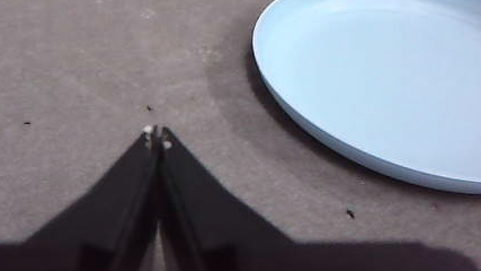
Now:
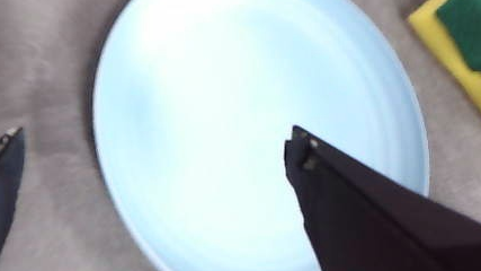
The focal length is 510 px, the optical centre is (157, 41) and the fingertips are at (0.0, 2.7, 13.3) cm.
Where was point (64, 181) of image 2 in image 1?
[239, 114]
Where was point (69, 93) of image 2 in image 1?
[235, 67]
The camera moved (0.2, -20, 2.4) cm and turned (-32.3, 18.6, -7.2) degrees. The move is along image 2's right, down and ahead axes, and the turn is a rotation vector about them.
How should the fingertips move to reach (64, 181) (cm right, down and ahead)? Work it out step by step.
In image 1: (239, 114)
Lens distortion: small
Corrected for the turn = (239, 114) rotated by (32.3, -18.6, 7.2) degrees = (77, -190)
Parallax in y = -190 - 181 = -371 px
Pixels from centre = -190 - 41 = -231 px
Depth = (focal length * move down - pixels from centre * move ahead) / parallax = (510 * (-20) - (-231) * 2.4) / (-371) = (-10200 - (-554.4)) / (-371) = -9645.6 / (-371) = 26.0 cm
Right of the camera = (x - centre x) * depth / focal length = (64 - 157) * 26.0 / 510 = -4.7 cm
Down from the camera = (y - centre y) * depth / focal length = (181 - 41) * 26.0 / 510 = 7.1 cm
From the fingertips = (right, down, depth) - fingertips = (-4.7, 7.1, 26.0) - (0.0, 2.7, 13.3) = (-4.7, 4.4, 12.7) cm
Between the fingers? no
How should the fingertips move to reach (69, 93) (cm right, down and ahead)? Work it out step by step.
In image 1: (235, 67)
Lens distortion: small
Corrected for the turn = (235, 67) rotated by (32.3, -18.6, 7.2) degrees = (79, -249)
Parallax in y = -249 - 93 = -342 px
Pixels from centre = -249 - 41 = -290 px
Depth = (focal length * move down - pixels from centre * move ahead) / parallax = (510 * (-20) - (-290) * 2.4) / (-342) = (-10200 - (-696)) / (-342) = -9504 / (-342) = 27.8 cm
Right of the camera = (x - centre x) * depth / focal length = (69 - 157) * 27.8 / 510 = -4.8 cm
Down from the camera = (y - centre y) * depth / focal length = (93 - 41) * 27.8 / 510 = 2.8 cm
From the fingertips = (right, down, depth) - fingertips = (-4.8, 2.8, 27.8) - (0.0, 2.7, 13.3) = (-4.8, 0.1, 14.5) cm
Between the fingers? no
